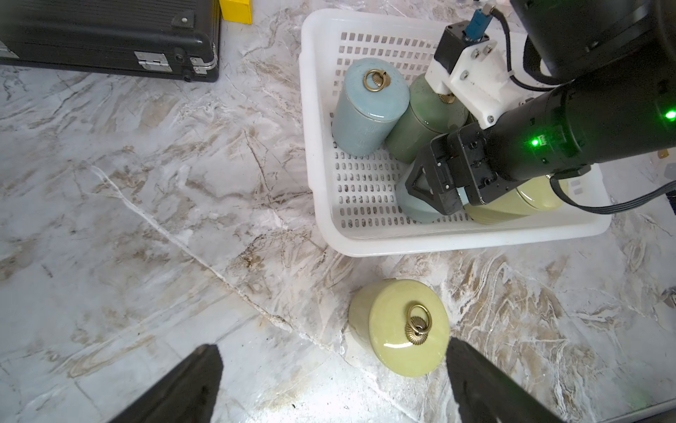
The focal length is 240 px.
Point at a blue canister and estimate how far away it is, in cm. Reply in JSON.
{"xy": [374, 97], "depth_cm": 25.6}
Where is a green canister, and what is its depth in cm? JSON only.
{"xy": [435, 115], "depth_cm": 27.2}
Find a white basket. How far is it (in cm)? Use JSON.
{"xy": [364, 226], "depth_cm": 31.8}
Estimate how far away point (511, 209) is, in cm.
29.0
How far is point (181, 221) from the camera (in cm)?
28.1
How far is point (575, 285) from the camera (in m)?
0.366
